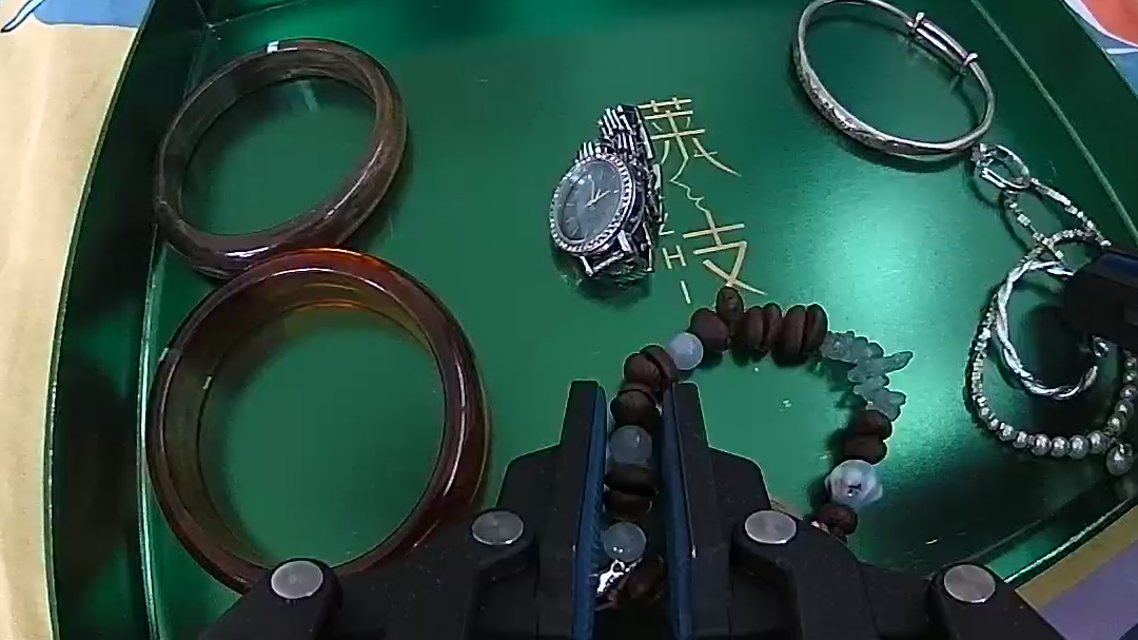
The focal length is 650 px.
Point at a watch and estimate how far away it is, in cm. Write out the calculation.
Pixel: (608, 199)
Edges: (553, 194), (661, 194)
Size in the image = 661 − 553 = 108 px
True size ≈ 2.5 cm
Distance from the camera = focal length × true size ÷ size in the image = 650 × 2.5 ÷ 108 = 15.0 cm
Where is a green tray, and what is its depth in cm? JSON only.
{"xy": [526, 8], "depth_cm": 19.6}
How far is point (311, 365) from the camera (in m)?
0.128
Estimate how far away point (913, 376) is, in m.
0.140
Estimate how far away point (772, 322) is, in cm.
14.0
